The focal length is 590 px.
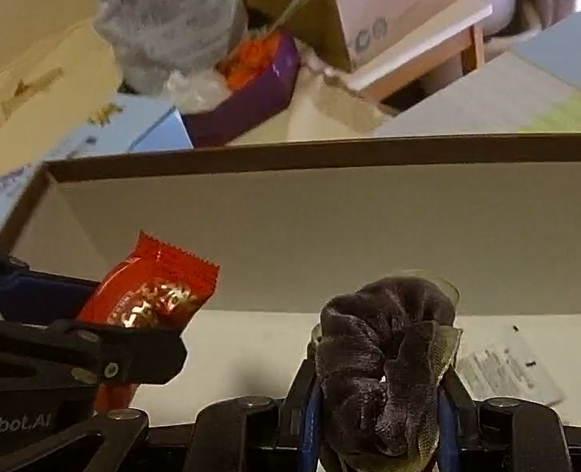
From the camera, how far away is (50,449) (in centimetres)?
8.2

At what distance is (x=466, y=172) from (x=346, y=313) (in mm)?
104

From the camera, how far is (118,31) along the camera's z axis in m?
0.95

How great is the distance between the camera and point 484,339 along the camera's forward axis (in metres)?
0.28

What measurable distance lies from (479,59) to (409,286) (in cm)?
123.3

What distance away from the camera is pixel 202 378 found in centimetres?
30.7

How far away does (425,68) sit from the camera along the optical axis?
3.729ft

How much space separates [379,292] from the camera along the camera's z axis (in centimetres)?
13.9

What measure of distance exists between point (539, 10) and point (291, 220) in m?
1.43

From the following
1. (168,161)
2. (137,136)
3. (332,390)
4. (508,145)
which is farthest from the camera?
(137,136)

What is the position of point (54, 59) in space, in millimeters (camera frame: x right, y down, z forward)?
(-588, -425, 1344)

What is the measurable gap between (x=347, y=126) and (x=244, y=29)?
0.30 meters

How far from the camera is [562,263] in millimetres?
243

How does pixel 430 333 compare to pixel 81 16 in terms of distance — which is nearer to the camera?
pixel 430 333

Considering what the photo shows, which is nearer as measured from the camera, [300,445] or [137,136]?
[300,445]

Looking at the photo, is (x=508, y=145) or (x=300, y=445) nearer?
(x=300, y=445)

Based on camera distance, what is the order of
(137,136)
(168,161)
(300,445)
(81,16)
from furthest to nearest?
1. (81,16)
2. (137,136)
3. (168,161)
4. (300,445)

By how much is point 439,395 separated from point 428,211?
0.13 meters

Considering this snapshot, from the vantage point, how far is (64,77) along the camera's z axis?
1.26 metres

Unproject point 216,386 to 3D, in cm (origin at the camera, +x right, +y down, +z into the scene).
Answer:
(-3.9, 7.7, 30.2)

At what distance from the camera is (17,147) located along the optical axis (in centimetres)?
109.8

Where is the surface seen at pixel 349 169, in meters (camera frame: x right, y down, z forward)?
(0.023, -0.026, 0.229)

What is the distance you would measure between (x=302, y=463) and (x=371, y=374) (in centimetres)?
3.4
